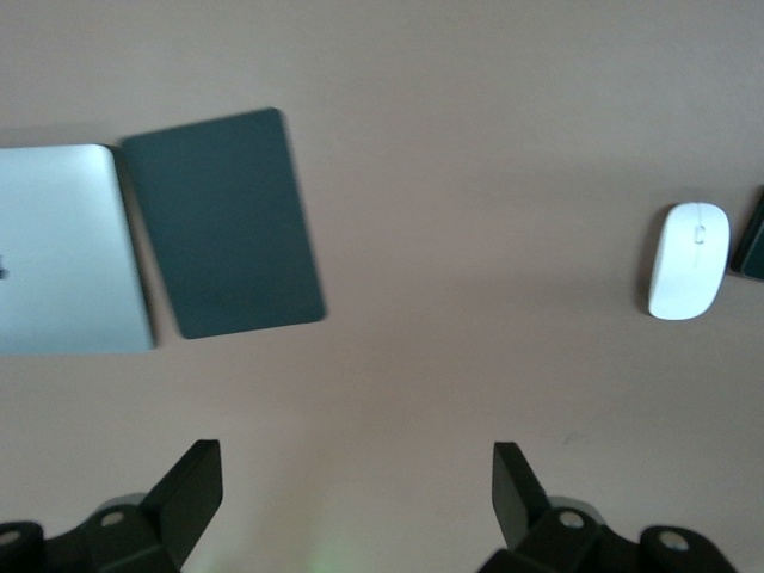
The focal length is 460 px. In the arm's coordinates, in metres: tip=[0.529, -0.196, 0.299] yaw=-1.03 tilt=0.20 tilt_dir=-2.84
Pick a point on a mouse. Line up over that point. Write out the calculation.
Mouse: pixel (689, 260)
Going straight down, the gripper lands at: (389, 268)
Gap right in the image ≈ 0.273 m
Gap up in the image ≈ 0.010 m
Image right, in the arm's axes = (cos(yaw), sin(yaw)) = (cos(-1.03), sin(-1.03)) = (0.515, -0.857)
Image up, in the arm's axes = (-sin(yaw), cos(yaw)) = (0.857, 0.515)
Move = gap right × image right + gap up × image up = 0.273 × (0.515, -0.857) + 0.010 × (0.857, 0.515) = (0.149, -0.229) m
Goal = tip + move = (0.529, -0.196) + (0.149, -0.229) = (0.678, -0.425) m
Length of the move = √(0.149² + (-0.229)²) = 0.273 m
Lined up before the move (within 0.02 m)? 0.273 ≥ 0.02, so no
